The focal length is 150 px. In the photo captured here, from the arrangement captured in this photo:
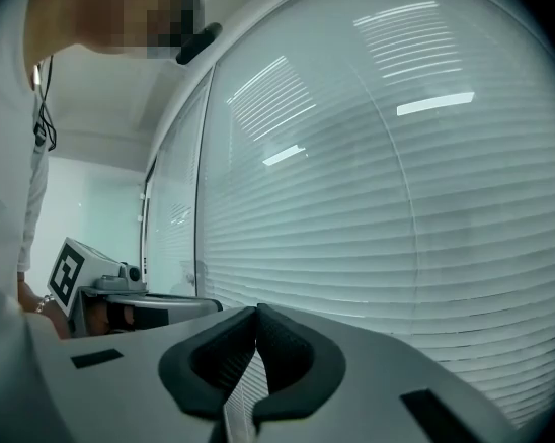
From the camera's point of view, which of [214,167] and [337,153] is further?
[214,167]

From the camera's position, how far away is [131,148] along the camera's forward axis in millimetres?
1648

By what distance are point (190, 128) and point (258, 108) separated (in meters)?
0.571

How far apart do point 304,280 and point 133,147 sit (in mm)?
2991

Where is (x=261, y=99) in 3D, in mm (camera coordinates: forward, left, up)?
(365, 36, 342)

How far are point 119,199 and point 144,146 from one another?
3.278 feet

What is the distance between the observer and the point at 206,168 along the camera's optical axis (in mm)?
501

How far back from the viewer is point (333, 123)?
244 millimetres

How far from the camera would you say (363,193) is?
21.1 cm

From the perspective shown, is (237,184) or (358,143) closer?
(358,143)

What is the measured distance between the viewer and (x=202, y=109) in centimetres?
64.4

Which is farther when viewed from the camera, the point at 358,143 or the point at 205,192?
the point at 205,192

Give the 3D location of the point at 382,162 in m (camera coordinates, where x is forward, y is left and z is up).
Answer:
(0.197, -0.153, 0.086)

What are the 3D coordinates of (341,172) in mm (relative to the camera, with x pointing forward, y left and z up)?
(233, -103, 78)

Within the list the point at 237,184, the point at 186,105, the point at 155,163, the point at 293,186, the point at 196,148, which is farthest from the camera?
the point at 155,163

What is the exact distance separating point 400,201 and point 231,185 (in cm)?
36.9

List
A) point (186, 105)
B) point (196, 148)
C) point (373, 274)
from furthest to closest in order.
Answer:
point (186, 105) → point (196, 148) → point (373, 274)

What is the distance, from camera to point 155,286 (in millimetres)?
850

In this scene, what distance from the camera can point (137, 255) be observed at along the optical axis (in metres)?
1.552

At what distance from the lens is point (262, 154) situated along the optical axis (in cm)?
33.9

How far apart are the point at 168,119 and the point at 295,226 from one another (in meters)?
1.779

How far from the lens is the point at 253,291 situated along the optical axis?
0.313 meters

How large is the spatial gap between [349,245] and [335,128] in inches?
7.76
